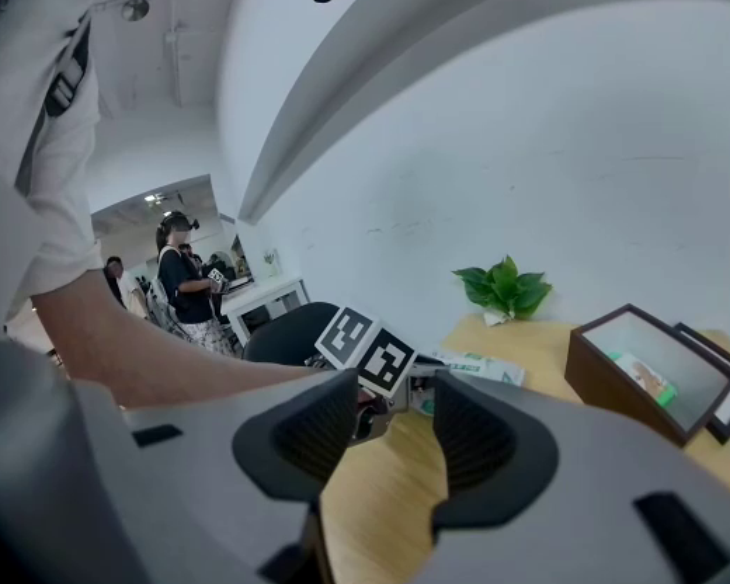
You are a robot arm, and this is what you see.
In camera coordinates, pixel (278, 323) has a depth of 80.7 cm.
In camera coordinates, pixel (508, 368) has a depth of 27.9 cm.
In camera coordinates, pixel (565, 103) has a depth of 17.2 cm.
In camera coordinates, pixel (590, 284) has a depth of 27.0 cm.
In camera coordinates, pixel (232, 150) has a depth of 144.2 cm.
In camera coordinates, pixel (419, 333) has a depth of 76.1 cm.
